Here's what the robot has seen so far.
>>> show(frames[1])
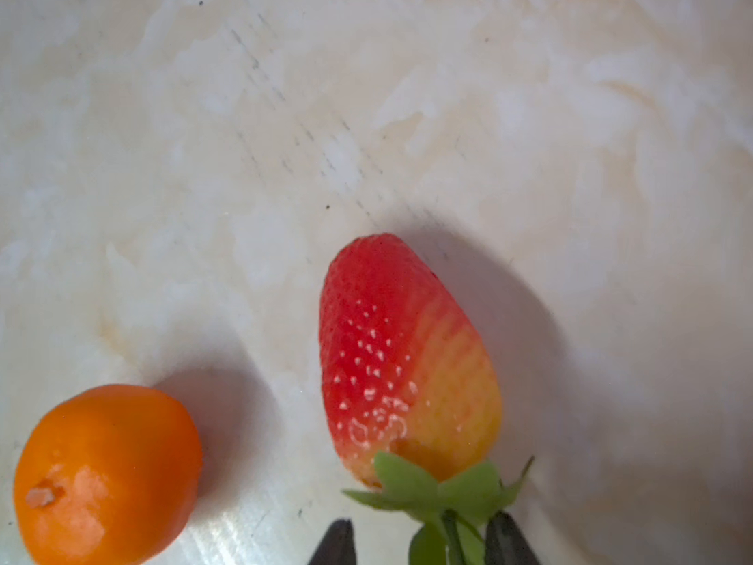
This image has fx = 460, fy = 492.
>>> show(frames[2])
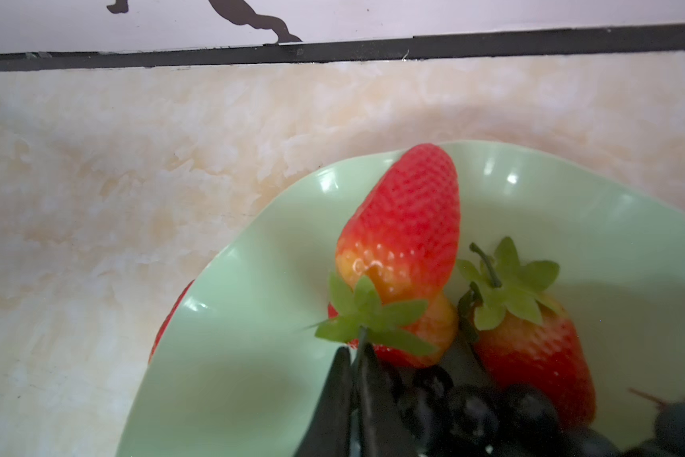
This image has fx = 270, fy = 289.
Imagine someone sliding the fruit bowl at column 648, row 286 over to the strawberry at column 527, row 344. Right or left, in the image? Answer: Left
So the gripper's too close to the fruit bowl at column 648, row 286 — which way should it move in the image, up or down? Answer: Down
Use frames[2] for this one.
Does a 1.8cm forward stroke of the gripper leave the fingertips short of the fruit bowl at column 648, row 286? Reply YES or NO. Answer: NO
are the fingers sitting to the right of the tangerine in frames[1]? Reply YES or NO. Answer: YES
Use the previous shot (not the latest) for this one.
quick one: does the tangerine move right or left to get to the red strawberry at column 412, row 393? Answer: Right
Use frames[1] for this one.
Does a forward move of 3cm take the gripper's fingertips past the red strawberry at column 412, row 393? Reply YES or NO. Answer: YES
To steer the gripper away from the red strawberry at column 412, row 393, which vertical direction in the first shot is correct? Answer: Down
